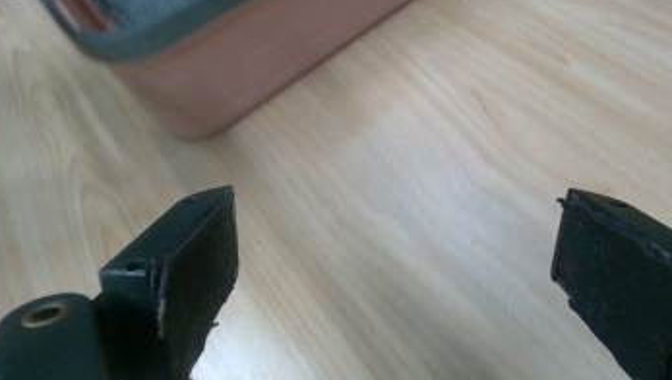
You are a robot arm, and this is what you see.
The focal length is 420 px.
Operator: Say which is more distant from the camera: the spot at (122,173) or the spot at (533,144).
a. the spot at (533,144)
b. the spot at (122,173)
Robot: b
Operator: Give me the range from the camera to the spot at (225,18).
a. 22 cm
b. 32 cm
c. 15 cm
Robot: a
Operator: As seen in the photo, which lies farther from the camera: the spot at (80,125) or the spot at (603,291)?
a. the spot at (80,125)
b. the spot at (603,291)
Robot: a
